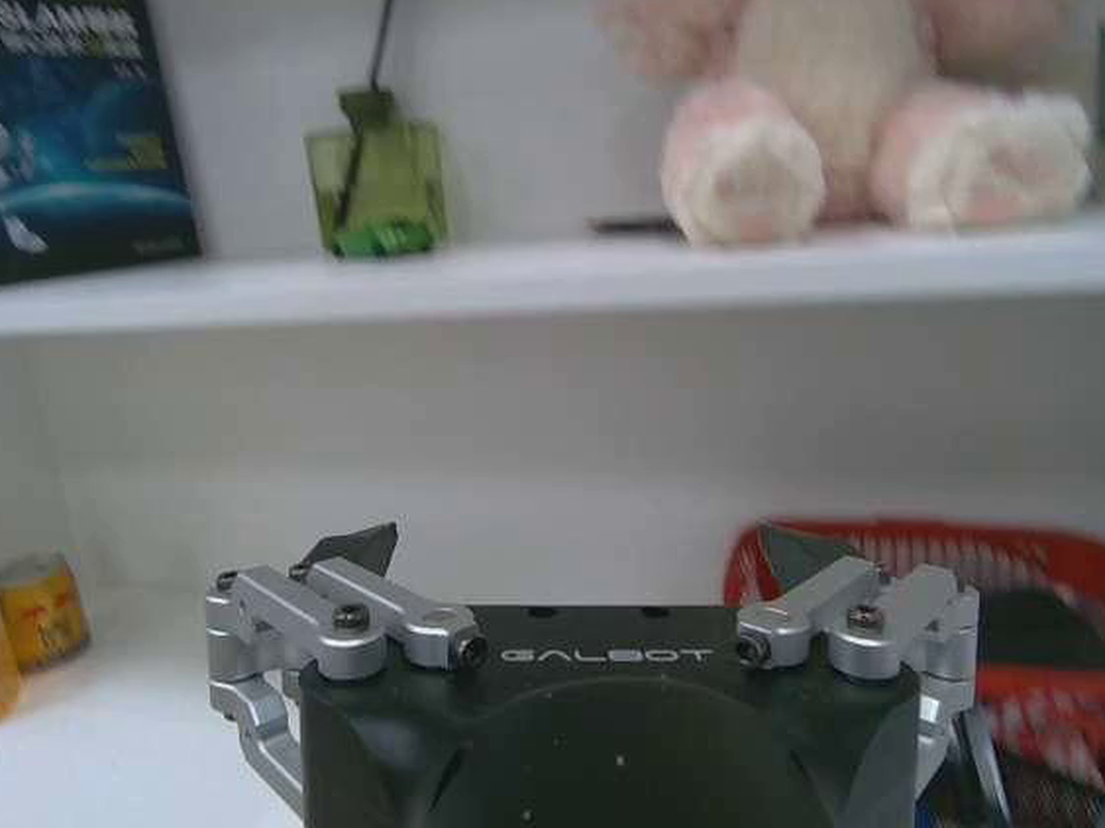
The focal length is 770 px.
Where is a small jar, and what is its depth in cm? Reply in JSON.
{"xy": [40, 611], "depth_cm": 66.1}
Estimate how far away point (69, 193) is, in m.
0.582
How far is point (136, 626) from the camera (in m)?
0.735
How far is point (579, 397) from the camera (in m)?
0.615
